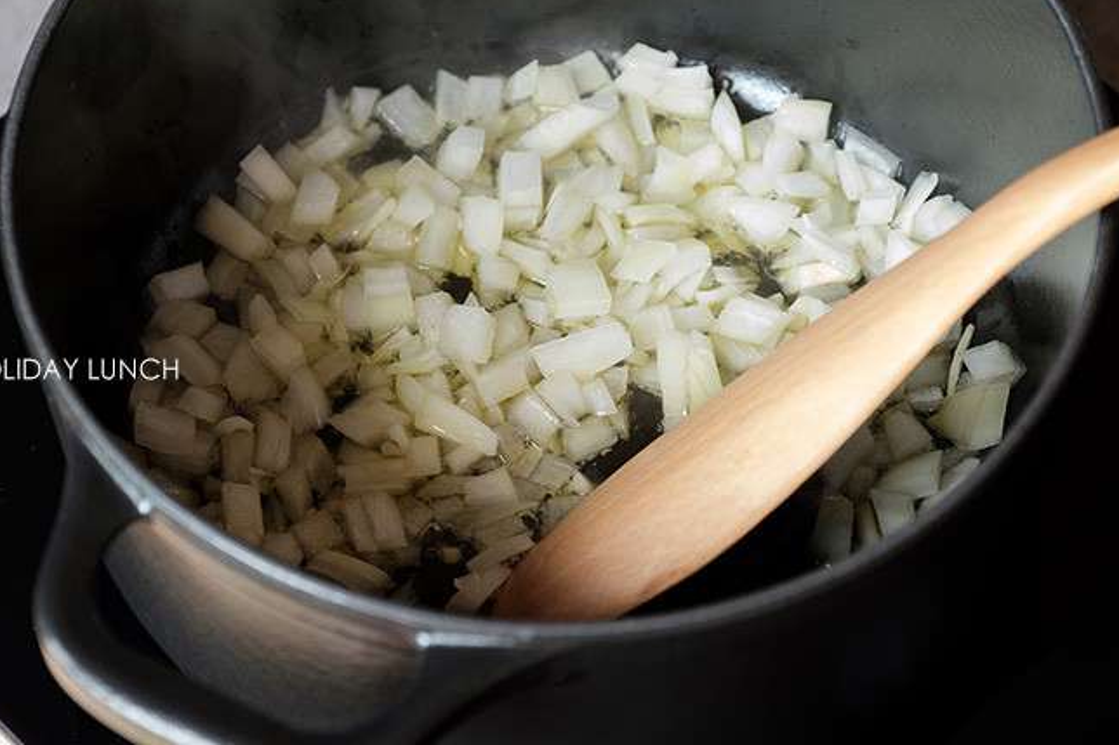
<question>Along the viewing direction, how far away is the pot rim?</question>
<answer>around 51.3 cm</answer>
